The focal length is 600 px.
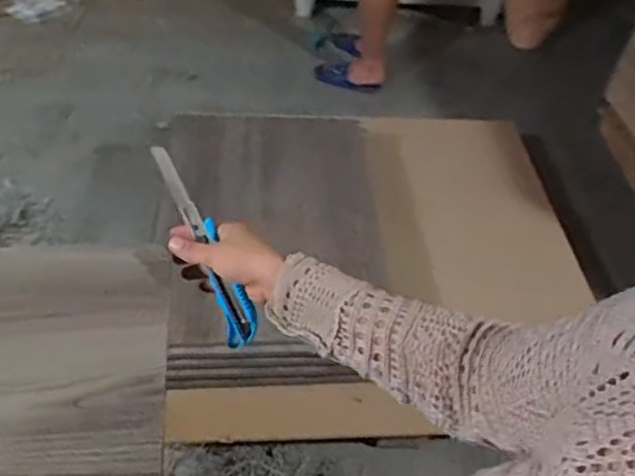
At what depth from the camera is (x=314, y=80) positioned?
283.1 cm

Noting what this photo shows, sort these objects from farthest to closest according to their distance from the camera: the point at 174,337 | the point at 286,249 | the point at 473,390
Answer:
the point at 286,249
the point at 174,337
the point at 473,390

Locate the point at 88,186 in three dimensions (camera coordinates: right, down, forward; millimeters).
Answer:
(-779, -175, 2073)

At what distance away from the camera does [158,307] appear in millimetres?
574

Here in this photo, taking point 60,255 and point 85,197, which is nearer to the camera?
point 60,255

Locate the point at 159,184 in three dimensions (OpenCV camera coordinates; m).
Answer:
(-0.518, -0.177, 1.993)

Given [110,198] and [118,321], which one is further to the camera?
[110,198]

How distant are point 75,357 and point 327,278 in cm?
22.7

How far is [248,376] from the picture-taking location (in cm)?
137.0

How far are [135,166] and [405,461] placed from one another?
124.3 centimetres

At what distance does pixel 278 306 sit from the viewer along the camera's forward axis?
0.54 m

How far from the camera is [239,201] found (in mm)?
2127

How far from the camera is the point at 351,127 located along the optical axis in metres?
2.09

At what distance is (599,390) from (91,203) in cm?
202.3

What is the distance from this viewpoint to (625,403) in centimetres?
26.5

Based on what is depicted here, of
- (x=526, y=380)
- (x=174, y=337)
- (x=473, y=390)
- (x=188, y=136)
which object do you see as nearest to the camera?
(x=526, y=380)

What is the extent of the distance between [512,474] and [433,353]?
6.58 inches

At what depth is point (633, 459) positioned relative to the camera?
9.47 inches

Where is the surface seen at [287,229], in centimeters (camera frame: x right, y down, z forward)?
(-10.6, -2.9, 211.8)

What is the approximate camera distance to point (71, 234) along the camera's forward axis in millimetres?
2014

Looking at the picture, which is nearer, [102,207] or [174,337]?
[174,337]

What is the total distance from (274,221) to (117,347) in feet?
5.28

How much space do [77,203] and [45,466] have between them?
1758mm
